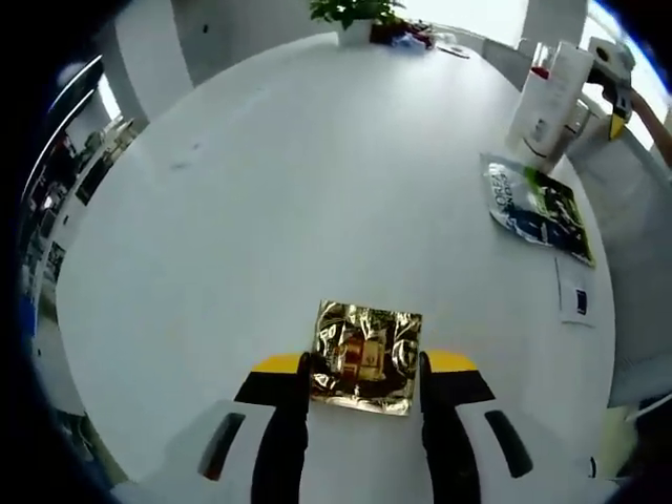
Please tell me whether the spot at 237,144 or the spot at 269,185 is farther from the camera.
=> spot at 237,144
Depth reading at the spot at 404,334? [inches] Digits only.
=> 5.0
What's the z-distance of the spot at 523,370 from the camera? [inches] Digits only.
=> 4.4
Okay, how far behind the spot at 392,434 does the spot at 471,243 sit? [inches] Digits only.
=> 2.2
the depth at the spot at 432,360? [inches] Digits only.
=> 3.4
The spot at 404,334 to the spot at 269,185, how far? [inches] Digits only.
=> 6.7
